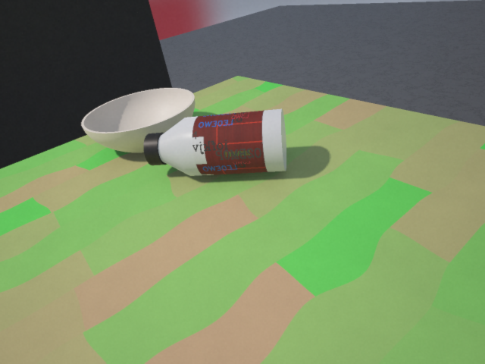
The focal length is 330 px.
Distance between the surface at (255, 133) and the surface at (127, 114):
226 millimetres
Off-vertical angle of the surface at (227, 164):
12°
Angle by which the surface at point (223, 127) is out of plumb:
59°
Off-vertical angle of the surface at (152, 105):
34°
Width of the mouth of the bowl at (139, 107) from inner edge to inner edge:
121 millimetres
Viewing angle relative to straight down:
57°
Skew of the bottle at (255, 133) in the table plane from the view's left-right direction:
8°
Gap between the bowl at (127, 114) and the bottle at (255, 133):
12 millimetres
